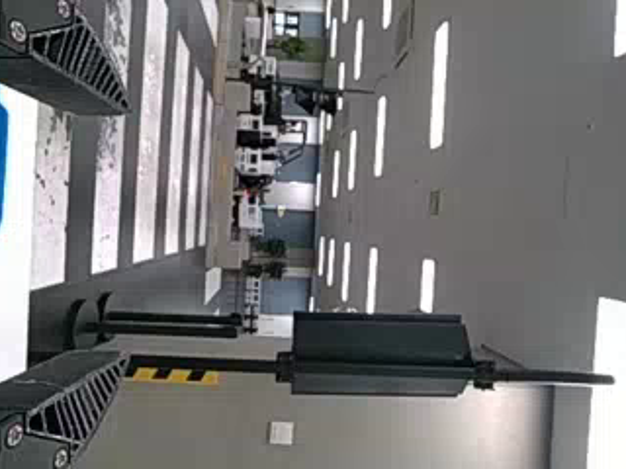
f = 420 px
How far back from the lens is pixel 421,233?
It's 4.35 m away.

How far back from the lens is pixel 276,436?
It's 2.15 m away.

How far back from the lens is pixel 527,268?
It's 2.64 m away.

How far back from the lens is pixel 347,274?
It's 6.89 m away.

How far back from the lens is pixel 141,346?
It's 2.29 m away.

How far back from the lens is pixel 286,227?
It's 8.86 m away.

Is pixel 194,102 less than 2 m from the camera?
No

